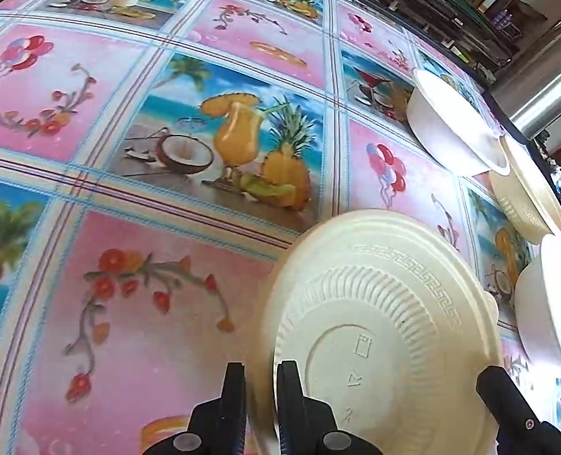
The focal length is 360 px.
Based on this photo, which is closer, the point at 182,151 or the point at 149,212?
the point at 149,212

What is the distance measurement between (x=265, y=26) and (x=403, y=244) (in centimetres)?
26.5

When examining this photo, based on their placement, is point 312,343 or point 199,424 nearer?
point 199,424

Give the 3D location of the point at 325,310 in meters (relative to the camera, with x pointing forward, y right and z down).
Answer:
(0.166, 0.022, 0.039)

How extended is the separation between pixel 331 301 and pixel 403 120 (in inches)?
9.12

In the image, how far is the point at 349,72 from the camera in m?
0.328

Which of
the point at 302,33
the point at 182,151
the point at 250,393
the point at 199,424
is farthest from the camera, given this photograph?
the point at 302,33

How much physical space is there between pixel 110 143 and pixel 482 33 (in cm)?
210.8

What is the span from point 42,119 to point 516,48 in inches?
152.07

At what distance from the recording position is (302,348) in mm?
157

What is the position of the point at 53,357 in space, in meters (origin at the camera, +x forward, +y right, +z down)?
(0.116, -0.092, 0.050)

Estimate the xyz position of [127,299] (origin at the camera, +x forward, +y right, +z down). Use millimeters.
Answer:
(142, -66, 30)

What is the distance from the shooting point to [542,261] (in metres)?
0.232

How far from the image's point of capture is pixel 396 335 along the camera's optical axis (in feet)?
0.584

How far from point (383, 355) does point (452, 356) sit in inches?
1.60

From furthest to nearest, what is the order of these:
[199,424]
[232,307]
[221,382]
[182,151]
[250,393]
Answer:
[182,151]
[232,307]
[221,382]
[250,393]
[199,424]

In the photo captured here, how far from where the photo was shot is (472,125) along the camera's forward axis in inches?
13.01

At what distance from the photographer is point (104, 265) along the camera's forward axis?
14.5cm

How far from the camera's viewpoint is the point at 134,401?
0.122 meters

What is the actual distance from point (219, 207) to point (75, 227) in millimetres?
74

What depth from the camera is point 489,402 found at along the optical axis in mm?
144

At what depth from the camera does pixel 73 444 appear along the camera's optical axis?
0.101 metres

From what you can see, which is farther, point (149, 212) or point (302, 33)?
point (302, 33)
